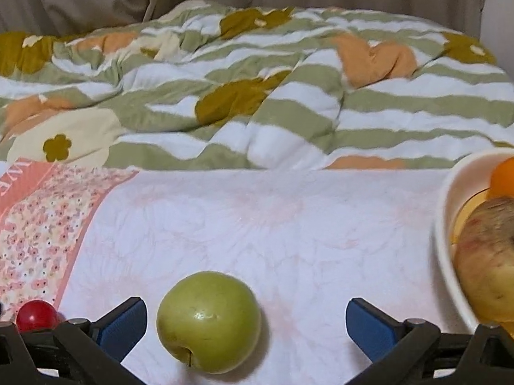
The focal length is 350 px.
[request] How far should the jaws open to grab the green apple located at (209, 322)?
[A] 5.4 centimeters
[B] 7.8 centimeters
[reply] [A] 5.4 centimeters
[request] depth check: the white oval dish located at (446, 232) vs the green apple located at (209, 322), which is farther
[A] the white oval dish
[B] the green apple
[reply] [A] the white oval dish
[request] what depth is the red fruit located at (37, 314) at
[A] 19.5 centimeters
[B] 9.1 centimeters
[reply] [A] 19.5 centimeters
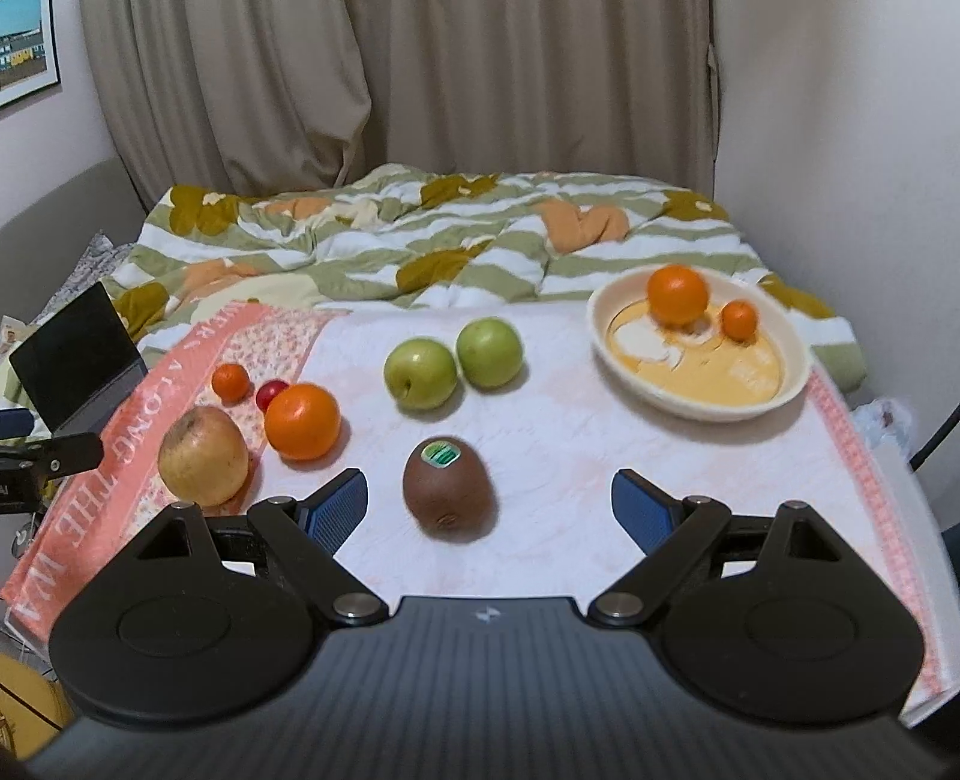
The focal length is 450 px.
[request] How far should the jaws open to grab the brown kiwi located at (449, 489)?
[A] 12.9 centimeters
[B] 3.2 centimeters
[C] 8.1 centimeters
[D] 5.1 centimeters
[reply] [D] 5.1 centimeters
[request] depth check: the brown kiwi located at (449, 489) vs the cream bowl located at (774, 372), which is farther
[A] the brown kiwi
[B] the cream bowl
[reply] [B] the cream bowl
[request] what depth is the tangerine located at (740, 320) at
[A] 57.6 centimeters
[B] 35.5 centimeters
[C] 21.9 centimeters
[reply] [B] 35.5 centimeters
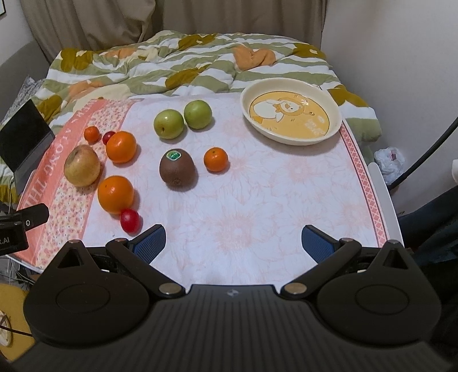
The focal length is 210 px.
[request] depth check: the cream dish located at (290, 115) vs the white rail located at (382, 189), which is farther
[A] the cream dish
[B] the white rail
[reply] [A] the cream dish
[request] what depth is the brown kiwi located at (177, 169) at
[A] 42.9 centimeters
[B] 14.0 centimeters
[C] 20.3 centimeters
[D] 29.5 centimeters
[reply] [D] 29.5 centimeters
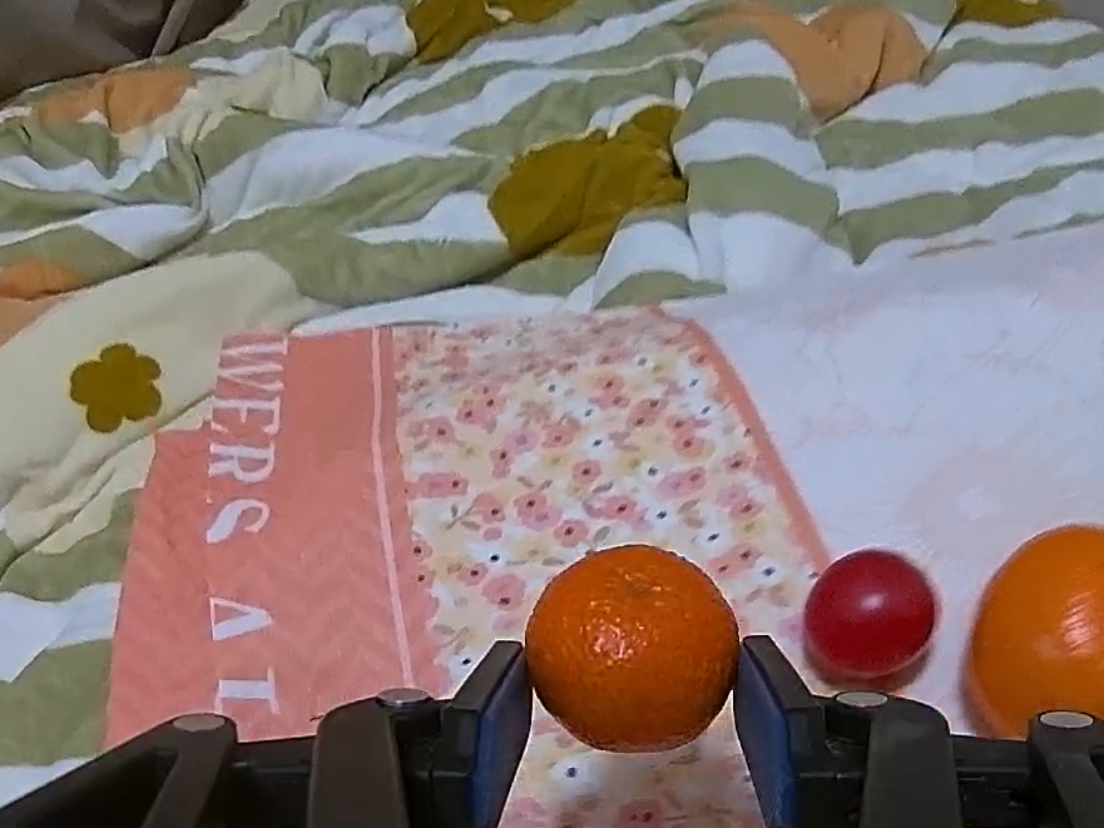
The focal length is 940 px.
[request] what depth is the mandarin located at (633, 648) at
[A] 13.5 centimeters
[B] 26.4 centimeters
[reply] [A] 13.5 centimeters
